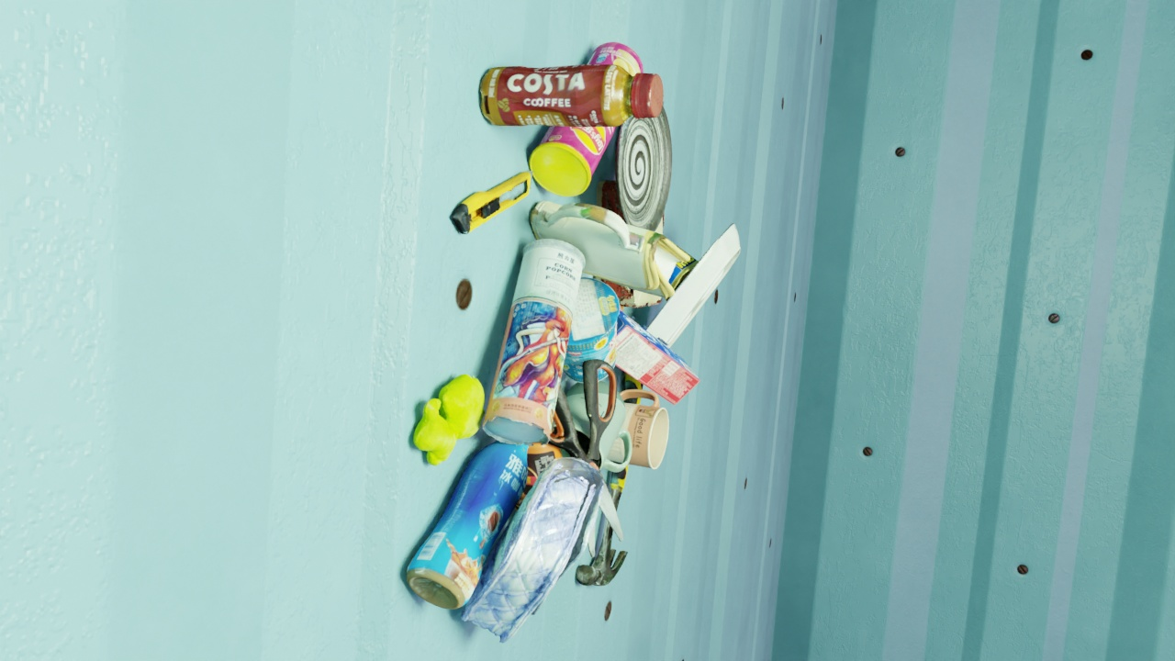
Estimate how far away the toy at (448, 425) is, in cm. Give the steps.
Edge pixels: (414, 447), (483, 387)
Real size across the view ≈ 8.8 cm
Size in the image = √((483 − 414)² + (447 − 387)²) = 91 px
Focal length ≈ 840 px
Distance from the camera = focal length × real size / size in the image = 840 × 8.8 / 91 = 81.2 cm
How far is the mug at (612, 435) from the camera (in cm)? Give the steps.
Edge pixels: (580, 382), (613, 472)
Real size across the view ≈ 12.0 cm
Size in the image = √((613 − 580)² + (472 − 382)²) = 96 px
Distance from the camera = focal length × real size / size in the image = 840 × 12.0 / 96 = 105.0 cm
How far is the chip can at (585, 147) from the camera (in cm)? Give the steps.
Edge pixels: (624, 44), (550, 193)
Real size across the view ≈ 19.4 cm
Size in the image = √((624 − 550)² + (193 − 44)²) = 166 px
Distance from the camera = focal length × real size / size in the image = 840 × 19.4 / 166 = 98.2 cm
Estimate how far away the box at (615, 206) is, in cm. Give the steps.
Edge pixels: (615, 181), (629, 308)
Real size across the view ≈ 17.1 cm
Size in the image = √((629 − 615)² + (308 − 181)²) = 128 px
Distance from the camera = focal length × real size / size in the image = 840 × 17.1 / 128 = 112.2 cm
